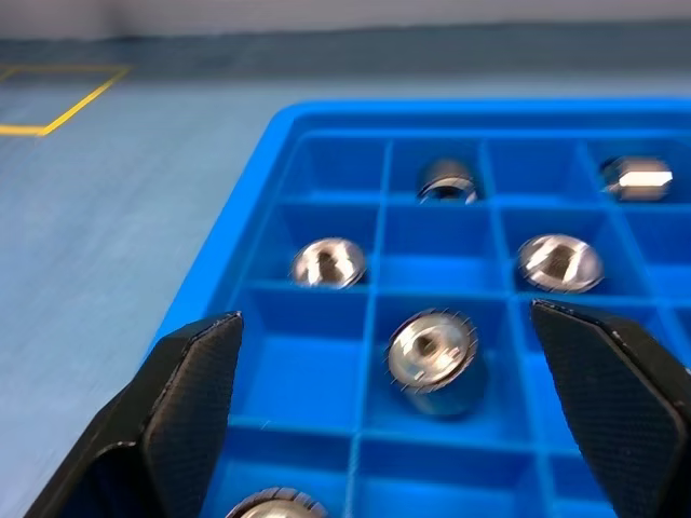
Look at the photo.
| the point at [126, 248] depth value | 0.27 meters |
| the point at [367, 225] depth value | 0.23 meters |
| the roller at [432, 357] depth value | 0.17 meters |
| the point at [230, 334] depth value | 0.09 meters |
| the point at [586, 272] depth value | 0.20 meters |
